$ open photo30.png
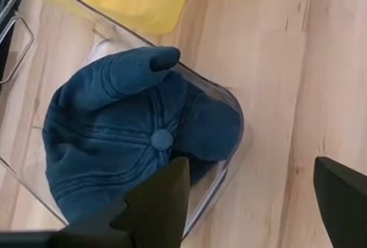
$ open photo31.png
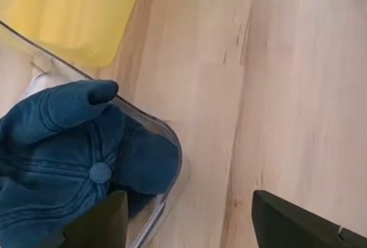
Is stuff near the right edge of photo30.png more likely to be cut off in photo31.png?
no

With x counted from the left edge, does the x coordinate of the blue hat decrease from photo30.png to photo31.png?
yes

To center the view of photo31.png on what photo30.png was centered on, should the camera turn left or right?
left

